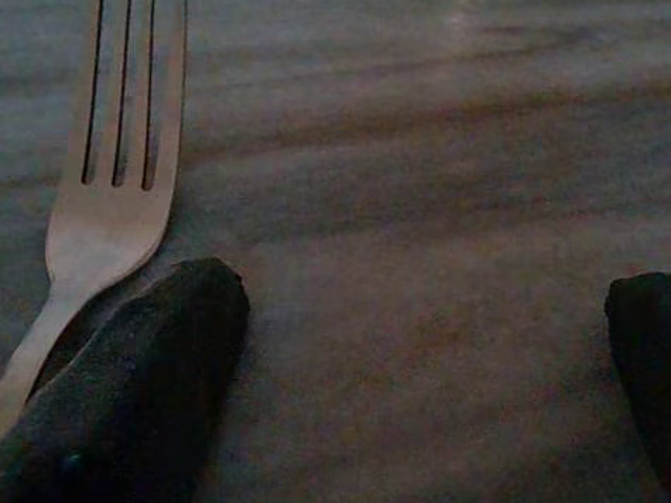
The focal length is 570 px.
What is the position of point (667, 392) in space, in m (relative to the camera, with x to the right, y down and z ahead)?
(0.046, 0.020, 0.077)

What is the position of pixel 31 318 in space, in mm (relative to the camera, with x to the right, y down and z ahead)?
(-51, 11, 99)

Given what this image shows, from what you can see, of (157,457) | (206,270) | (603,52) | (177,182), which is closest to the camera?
(157,457)

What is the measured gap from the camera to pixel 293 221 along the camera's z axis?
0.115 metres

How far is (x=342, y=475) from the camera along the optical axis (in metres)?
0.084

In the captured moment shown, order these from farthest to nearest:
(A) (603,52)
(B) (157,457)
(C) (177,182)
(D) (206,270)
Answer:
(A) (603,52) > (C) (177,182) > (D) (206,270) > (B) (157,457)

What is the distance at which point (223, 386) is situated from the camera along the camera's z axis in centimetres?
9.1

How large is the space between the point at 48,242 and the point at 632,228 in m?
0.114

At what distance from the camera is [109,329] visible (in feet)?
0.254

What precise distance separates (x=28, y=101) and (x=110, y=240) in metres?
0.047

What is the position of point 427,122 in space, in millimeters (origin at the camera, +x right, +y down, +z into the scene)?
(21, -30, 134)

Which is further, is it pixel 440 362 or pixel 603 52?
pixel 603 52

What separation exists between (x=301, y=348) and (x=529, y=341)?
40mm

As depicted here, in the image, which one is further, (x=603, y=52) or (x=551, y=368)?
(x=603, y=52)

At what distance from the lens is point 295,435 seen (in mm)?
87

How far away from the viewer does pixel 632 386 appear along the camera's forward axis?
0.090m

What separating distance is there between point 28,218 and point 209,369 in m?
0.052

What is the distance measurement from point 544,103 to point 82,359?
11.8cm

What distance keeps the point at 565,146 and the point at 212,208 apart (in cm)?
8.1

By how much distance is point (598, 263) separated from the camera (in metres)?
0.110

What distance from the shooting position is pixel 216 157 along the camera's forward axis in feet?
0.407

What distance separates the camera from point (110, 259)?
10.6 cm

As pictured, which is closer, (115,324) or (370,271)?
(115,324)
